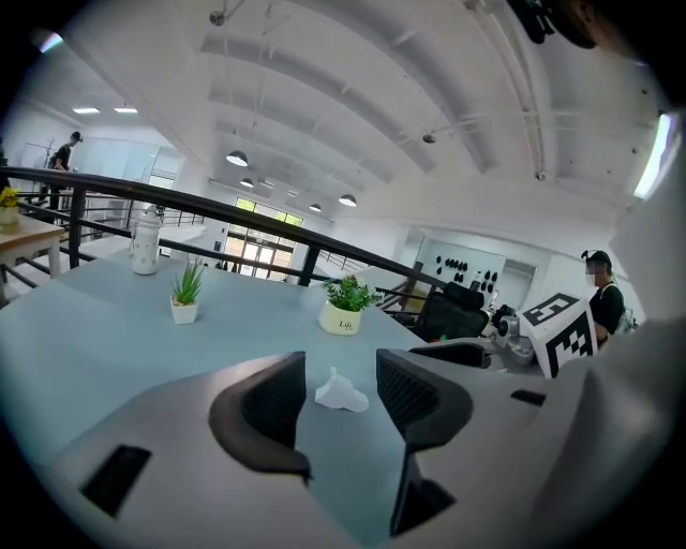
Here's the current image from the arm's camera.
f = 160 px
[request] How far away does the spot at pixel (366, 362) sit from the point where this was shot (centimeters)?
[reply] 36.6
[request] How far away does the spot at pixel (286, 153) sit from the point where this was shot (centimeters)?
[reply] 395.4
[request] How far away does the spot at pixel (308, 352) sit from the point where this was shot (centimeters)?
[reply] 33.5
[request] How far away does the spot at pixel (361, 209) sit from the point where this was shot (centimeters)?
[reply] 541.6
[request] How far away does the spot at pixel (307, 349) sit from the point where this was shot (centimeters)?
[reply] 34.6
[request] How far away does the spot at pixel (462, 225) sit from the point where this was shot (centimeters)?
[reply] 301.8
